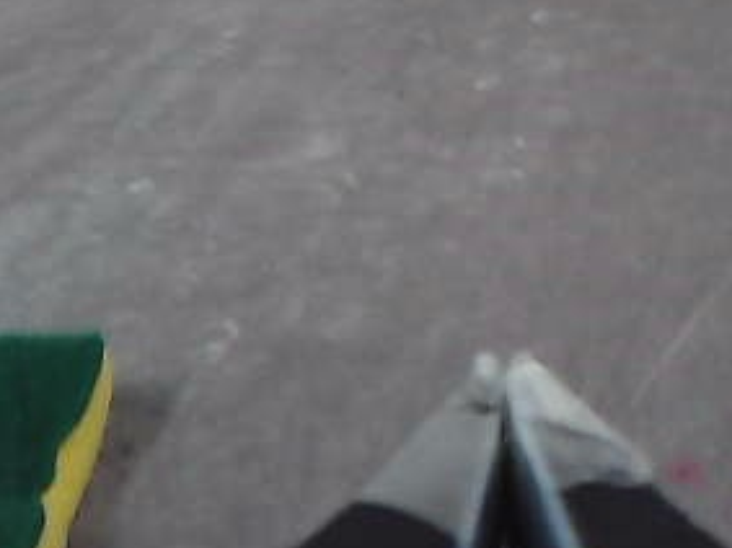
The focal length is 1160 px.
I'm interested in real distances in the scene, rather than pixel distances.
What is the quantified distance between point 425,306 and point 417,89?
0.176m

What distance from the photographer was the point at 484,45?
1.882 feet

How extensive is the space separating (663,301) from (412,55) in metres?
0.247

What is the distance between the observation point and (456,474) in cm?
10.3

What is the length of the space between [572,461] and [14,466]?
0.786 ft

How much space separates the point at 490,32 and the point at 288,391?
0.930 feet

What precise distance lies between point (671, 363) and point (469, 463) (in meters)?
0.256

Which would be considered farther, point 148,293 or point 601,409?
point 148,293

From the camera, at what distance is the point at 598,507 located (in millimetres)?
95

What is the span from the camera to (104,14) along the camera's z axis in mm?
688

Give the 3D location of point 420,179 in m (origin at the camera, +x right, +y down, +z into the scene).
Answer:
(0.021, -0.038, 0.467)

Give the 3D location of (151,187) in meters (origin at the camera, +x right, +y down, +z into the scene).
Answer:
(-0.088, -0.036, 0.497)

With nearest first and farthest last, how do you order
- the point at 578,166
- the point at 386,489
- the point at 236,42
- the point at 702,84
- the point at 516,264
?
1. the point at 386,489
2. the point at 516,264
3. the point at 578,166
4. the point at 702,84
5. the point at 236,42

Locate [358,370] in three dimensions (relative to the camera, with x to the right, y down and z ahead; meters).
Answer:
(-0.002, 0.030, 0.371)

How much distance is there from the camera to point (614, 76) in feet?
1.714

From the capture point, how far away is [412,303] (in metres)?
0.396

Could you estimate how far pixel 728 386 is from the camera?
1.099 ft

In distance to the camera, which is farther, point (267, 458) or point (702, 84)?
point (702, 84)

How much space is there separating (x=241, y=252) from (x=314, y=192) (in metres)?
0.046

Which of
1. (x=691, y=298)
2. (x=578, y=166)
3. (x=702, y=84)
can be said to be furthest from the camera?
(x=702, y=84)

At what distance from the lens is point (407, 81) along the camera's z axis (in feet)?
1.805

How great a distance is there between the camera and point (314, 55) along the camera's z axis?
0.594 m
